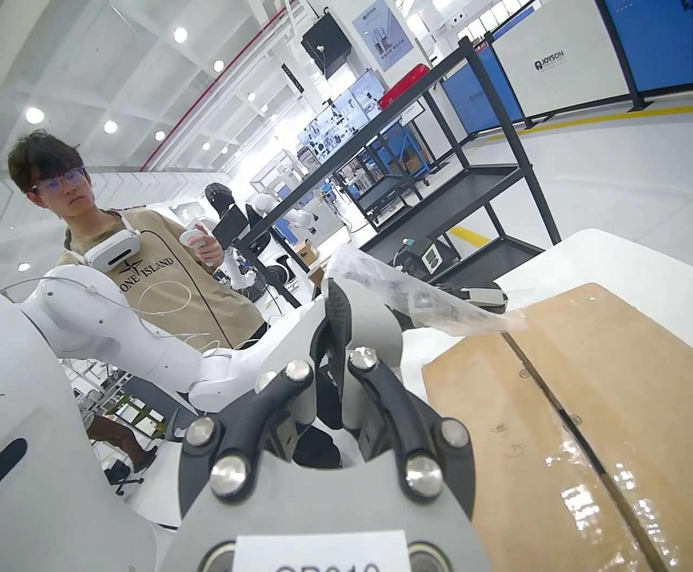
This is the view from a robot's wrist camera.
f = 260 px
Kindly provide the distance between the surface at <187, 260> and the surface at <200, 346>. Report lengths in m.
0.295 metres
What's the as-the-crow-flies distance from the surface at <527, 354> to the surface at <181, 327>? Report lengths in m.
0.841 metres
Can you tell me whether the surface at <423, 470> or the surface at <576, 38> is closer to the camera?
The surface at <423, 470>
What's the range from the camera to the surface at <187, 260>? Report lengths in m.
0.870 metres
Less than 0.72 metres from the camera: is that where the surface at <527, 354> is? Answer yes or no.
Yes
What's the camera depth reading for the surface at <215, 68>? Report lengths in m.
4.805 metres
